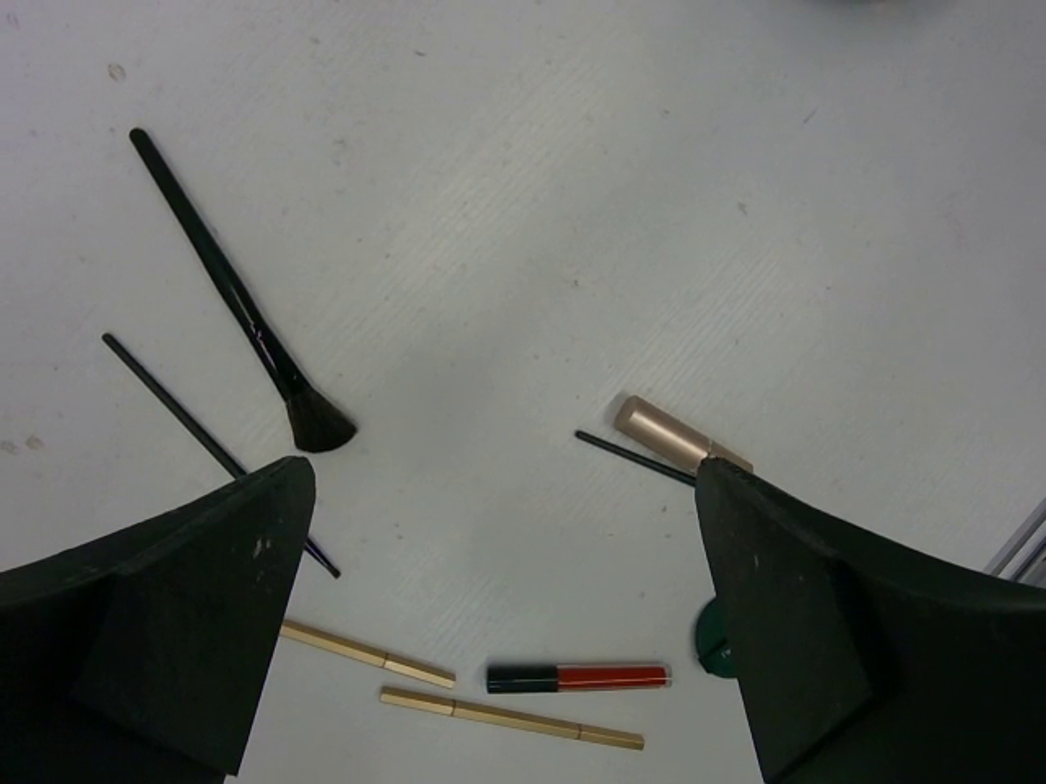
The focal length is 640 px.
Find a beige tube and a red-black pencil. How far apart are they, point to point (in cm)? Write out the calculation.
Beige tube: at (670, 432), depth ~ 33.2 cm
Red-black pencil: at (581, 675), depth ~ 34.8 cm
Gap in the image plane ~ 14.2 cm
Depth gap = 34.8 - 33.2 = 1.6 cm
Total distance = sqrt(gap in the image plane**2 + depth gap**2) = sqrt(14.2**2 + 1.6**2) = 14.3 cm
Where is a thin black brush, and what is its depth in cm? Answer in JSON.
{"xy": [205, 443], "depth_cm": 31.4}
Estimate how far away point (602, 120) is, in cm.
32.8
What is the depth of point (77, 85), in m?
0.291
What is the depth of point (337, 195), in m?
0.313
